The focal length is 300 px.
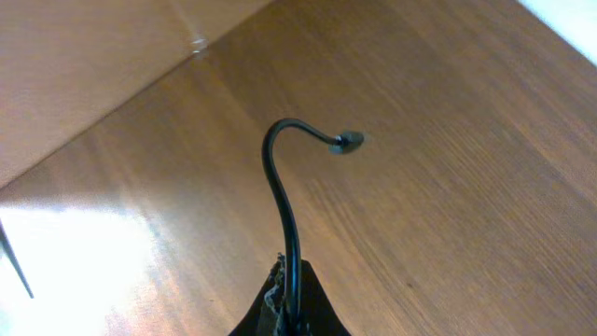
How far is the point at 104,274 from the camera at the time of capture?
0.407 meters

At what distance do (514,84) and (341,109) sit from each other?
0.798 ft

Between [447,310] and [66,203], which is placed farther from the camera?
[66,203]

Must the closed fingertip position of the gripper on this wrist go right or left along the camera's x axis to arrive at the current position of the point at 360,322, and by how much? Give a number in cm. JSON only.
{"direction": "right", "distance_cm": 7.5}

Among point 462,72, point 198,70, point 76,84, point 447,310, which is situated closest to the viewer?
point 447,310

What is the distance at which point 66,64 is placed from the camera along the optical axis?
360 millimetres

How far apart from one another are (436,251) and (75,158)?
52.8 centimetres

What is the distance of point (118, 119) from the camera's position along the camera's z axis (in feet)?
1.513

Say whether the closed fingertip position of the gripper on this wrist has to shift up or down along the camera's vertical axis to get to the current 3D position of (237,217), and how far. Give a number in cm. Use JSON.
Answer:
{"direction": "down", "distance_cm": 3.3}

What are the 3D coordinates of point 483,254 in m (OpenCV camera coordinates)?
(0.228, 0.106, 0.372)

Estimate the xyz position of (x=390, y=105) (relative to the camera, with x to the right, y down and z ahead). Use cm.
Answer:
(12.9, -9.0, 42.8)

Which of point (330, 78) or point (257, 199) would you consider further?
point (330, 78)

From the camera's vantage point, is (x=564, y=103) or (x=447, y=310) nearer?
(x=447, y=310)

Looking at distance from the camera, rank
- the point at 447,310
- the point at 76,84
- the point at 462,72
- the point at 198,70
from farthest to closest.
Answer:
the point at 198,70, the point at 462,72, the point at 76,84, the point at 447,310

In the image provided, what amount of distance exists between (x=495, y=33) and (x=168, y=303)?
23.42 inches

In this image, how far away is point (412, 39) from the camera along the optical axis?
449 mm

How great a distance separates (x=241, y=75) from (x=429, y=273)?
379mm

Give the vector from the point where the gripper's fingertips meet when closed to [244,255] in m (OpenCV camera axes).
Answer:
(-0.071, 0.080, 0.302)

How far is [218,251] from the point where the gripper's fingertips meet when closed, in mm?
333

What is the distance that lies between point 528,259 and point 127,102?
23.41 inches

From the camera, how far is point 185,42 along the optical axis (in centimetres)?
44.2

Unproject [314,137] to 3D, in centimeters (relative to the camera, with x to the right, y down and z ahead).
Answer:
(2.1, -4.3, 42.5)

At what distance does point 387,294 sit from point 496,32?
0.405 meters

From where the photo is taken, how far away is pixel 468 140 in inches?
16.01

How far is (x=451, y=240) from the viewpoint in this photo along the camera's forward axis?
379 millimetres

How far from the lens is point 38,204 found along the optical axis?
0.440 metres

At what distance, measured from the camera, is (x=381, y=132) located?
420 mm
